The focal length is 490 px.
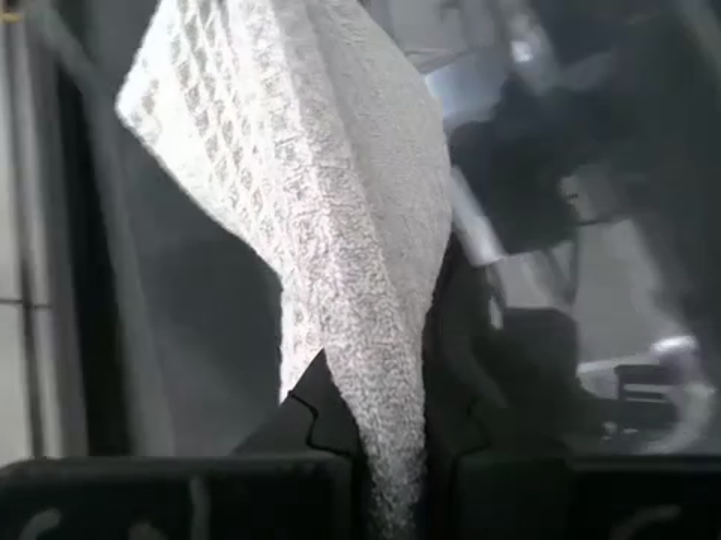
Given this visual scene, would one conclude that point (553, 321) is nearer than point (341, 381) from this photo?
No

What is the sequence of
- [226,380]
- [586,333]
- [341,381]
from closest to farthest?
[341,381], [586,333], [226,380]

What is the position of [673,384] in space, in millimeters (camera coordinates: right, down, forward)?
(110, 40, 177)

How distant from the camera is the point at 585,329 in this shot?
18.6cm

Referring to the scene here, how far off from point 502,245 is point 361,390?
0.138 m

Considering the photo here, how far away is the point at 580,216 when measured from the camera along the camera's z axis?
191mm

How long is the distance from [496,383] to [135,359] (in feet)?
0.575

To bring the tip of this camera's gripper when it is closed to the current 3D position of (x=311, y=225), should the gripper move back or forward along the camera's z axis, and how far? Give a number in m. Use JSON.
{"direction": "back", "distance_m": 0.026}

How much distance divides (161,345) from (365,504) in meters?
0.198

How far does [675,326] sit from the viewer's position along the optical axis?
179 mm

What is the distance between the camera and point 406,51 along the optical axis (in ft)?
0.711

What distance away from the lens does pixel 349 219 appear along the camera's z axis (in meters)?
0.083

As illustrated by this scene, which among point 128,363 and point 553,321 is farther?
point 128,363

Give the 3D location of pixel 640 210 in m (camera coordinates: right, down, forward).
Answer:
(0.103, -0.022, 0.186)

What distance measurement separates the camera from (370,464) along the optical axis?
7.0 cm

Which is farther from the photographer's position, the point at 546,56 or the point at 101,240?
the point at 101,240

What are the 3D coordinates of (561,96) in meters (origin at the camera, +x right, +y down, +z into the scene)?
(0.079, -0.068, 0.197)

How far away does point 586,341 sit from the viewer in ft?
0.608

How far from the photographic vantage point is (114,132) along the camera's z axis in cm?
26.1

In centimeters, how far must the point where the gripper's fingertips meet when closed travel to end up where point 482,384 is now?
9.9

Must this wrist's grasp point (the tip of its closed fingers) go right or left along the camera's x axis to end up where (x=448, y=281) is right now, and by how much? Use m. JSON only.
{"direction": "right", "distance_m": 0.033}

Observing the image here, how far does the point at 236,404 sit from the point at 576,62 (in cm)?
20.5

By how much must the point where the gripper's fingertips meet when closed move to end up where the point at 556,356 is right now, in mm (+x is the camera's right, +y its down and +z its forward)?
(71, 12, 78)

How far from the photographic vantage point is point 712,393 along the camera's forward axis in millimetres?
174

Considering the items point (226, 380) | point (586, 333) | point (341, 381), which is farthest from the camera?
point (226, 380)

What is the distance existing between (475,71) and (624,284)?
104 millimetres

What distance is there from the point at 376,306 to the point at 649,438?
0.491 feet
